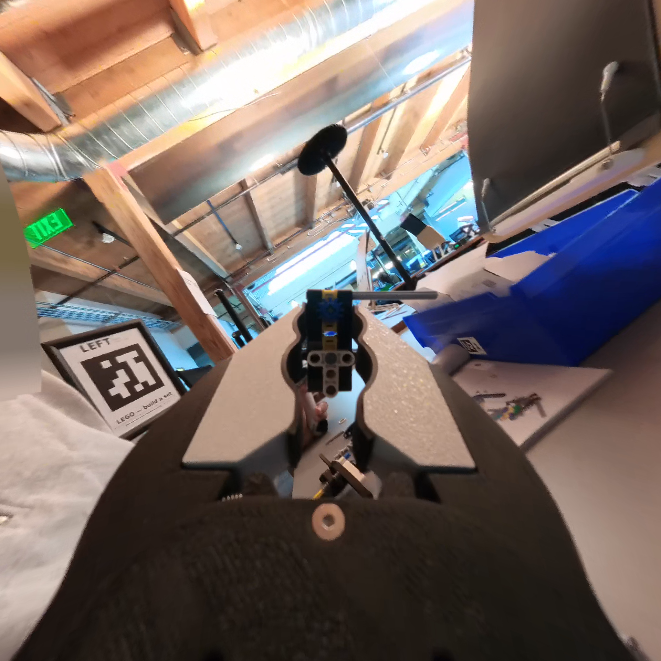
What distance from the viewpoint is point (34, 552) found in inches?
7.61

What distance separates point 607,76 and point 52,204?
3384 millimetres

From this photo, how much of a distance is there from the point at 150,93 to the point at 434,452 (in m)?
2.612

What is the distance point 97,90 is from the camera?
208.4cm

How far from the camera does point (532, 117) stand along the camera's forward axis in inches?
14.89

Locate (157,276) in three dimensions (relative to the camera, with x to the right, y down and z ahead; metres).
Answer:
(-1.321, -0.411, 2.117)

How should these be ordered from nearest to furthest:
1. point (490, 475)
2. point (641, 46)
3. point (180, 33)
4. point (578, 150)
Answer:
point (490, 475) → point (641, 46) → point (578, 150) → point (180, 33)

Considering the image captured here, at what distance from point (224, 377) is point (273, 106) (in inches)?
124.95

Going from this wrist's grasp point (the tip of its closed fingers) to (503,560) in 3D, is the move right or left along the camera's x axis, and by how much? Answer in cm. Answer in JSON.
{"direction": "right", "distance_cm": 2.8}

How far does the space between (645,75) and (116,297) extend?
19.422 feet

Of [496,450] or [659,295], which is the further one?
[659,295]

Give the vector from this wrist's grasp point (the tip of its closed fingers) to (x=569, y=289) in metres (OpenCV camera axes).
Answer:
(0.225, -0.024, 0.108)

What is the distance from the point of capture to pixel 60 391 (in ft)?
1.062

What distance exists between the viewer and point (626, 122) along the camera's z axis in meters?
0.271

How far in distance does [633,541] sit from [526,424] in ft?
0.350

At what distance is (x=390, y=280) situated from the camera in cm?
499.5

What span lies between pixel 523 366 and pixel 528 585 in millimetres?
331

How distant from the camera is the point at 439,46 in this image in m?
2.853

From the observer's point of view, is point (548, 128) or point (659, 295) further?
point (548, 128)

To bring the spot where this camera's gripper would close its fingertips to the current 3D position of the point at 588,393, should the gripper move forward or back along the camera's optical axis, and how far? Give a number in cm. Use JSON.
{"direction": "forward", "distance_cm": 7.4}

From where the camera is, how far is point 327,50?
234.6 cm

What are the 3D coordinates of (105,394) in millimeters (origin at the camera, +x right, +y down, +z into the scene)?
(-584, 166, 720)

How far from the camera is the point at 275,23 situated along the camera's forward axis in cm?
188.0

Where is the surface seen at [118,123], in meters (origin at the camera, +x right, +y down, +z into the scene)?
(-1.355, -1.328, 1.776)

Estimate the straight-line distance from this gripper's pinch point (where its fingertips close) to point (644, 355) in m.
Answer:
0.270

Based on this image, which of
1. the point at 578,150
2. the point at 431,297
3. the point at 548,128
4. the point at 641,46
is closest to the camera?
the point at 431,297
